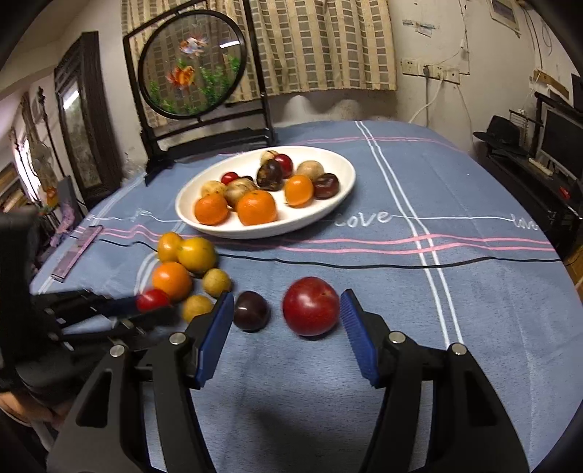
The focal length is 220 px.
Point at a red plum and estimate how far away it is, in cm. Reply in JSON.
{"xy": [312, 311], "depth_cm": 13.7}
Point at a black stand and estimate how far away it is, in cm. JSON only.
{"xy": [193, 66], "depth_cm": 37.5}
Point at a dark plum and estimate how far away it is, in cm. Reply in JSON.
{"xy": [251, 310], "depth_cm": 15.8}
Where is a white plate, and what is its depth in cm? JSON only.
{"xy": [262, 231], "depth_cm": 21.5}
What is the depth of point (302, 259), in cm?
21.3
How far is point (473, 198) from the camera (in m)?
0.228
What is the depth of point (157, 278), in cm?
18.1
